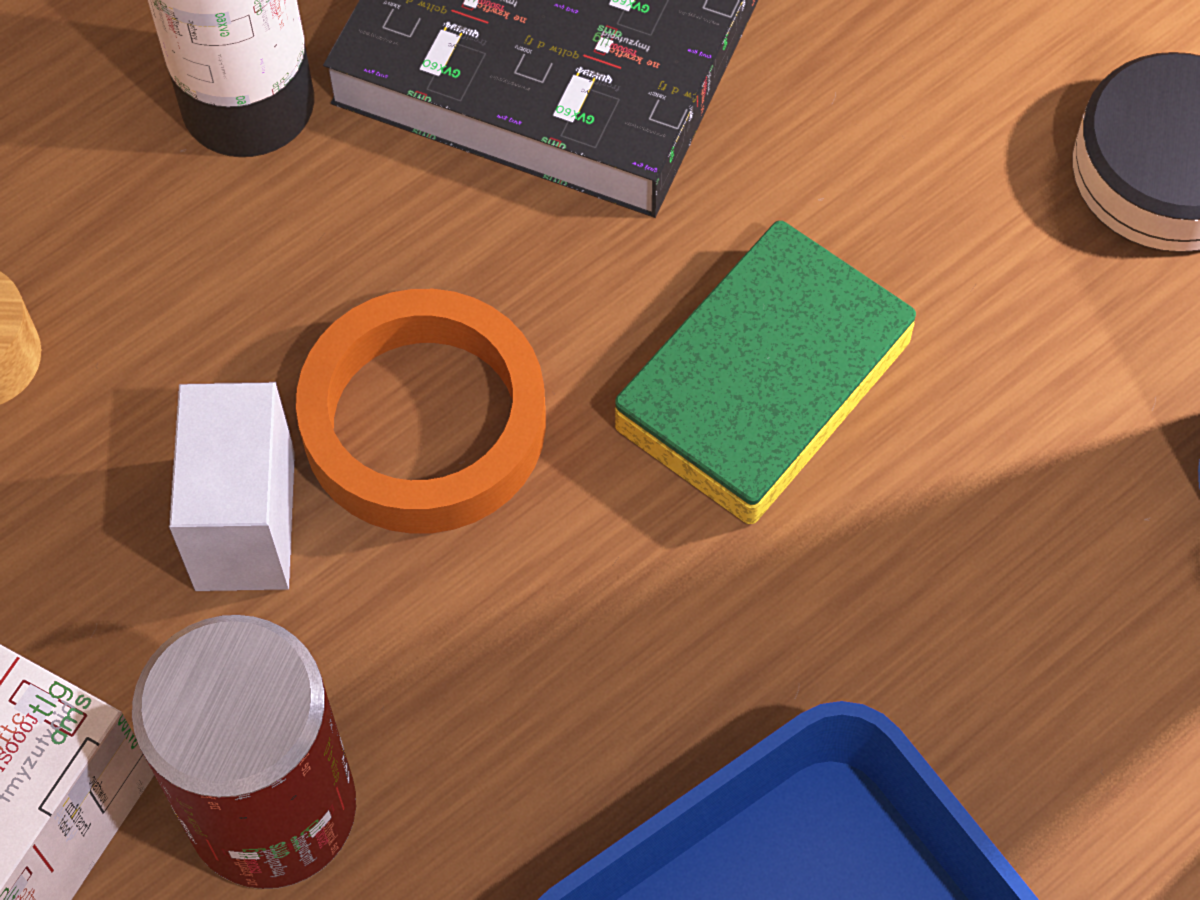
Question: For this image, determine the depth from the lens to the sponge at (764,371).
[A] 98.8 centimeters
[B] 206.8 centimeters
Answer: A

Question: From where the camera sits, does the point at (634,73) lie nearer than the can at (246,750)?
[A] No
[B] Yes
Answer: A

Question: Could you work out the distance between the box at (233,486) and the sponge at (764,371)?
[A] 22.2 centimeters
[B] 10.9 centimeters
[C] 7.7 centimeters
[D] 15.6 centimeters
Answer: A

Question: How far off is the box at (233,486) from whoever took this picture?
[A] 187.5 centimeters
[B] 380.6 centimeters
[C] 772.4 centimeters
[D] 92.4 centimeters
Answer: D

